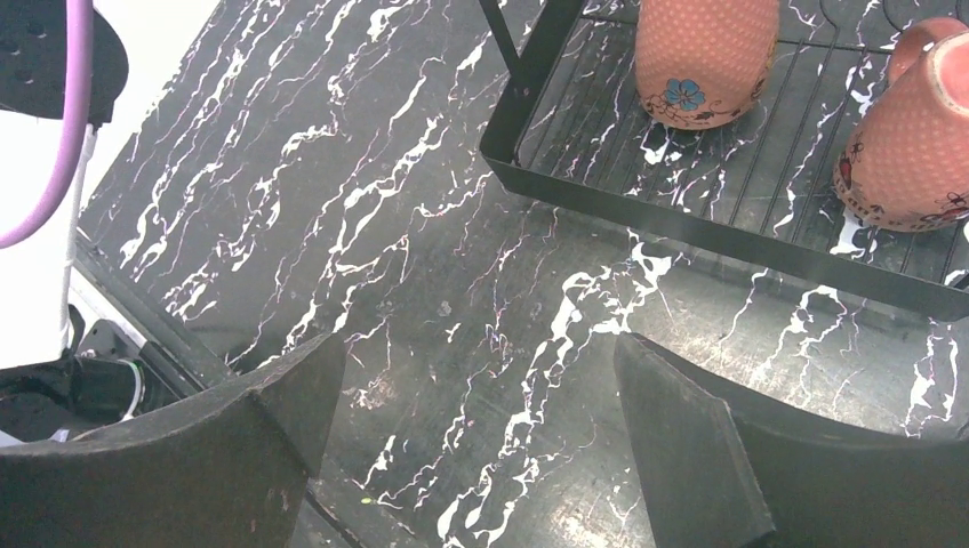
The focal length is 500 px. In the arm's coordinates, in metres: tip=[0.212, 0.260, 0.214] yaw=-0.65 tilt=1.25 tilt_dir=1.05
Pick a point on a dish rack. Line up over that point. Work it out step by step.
Dish rack: pixel (721, 188)
Going straight down, the gripper lands at: (580, 402)
Error right in the picture ~ 0.107 m
Error up in the picture ~ 0.134 m
Picture right, in the arm's axes = (cos(yaw), sin(yaw)) = (cos(-0.65), sin(-0.65)) = (0.796, -0.605)
Picture up, in the arm's axes = (-sin(yaw), cos(yaw)) = (0.605, 0.796)
Move = error right * picture right + error up * picture up = 0.107 * (0.796, -0.605) + 0.134 * (0.605, 0.796) = (0.166, 0.042) m
Goal = tip + move = (0.212, 0.260) + (0.166, 0.042) = (0.378, 0.302) m
Distance to move = sqrt(0.166**2 + 0.042**2) = 0.171 m
Lined up before the move (within 0.02 m)? 0.171 >= 0.02, so no
